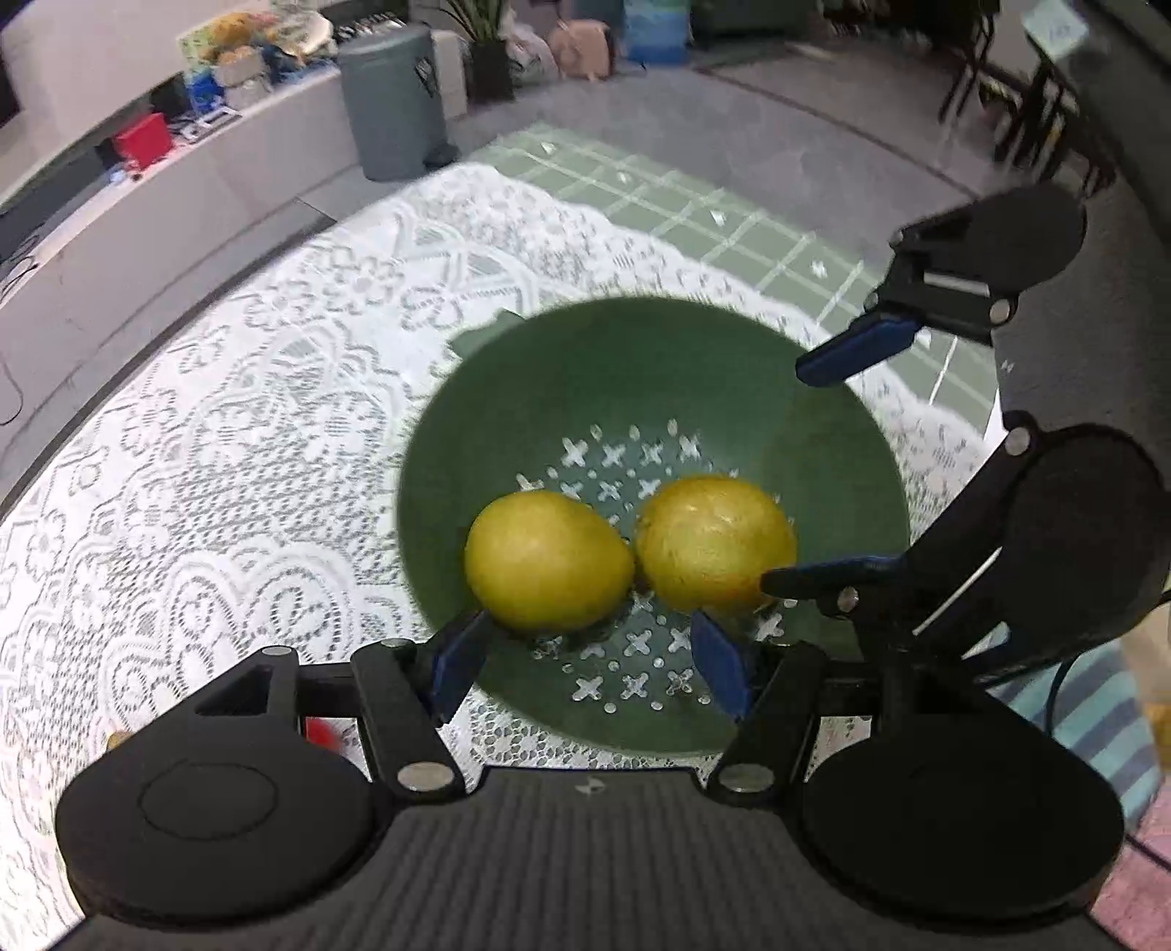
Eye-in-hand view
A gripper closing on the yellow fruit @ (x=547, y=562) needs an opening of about 2.6 inches.
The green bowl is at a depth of 10.9 inches.
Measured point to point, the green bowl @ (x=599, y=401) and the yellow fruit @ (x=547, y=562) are 4.2 inches apart.
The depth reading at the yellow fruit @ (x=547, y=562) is 7.8 inches.
